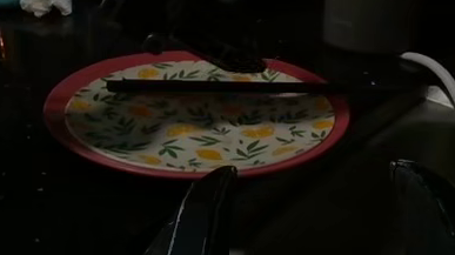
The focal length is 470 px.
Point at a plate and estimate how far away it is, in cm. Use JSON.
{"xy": [186, 135], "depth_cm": 32.4}
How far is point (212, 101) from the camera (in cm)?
37.4
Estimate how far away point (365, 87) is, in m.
0.45
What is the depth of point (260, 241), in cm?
31.0
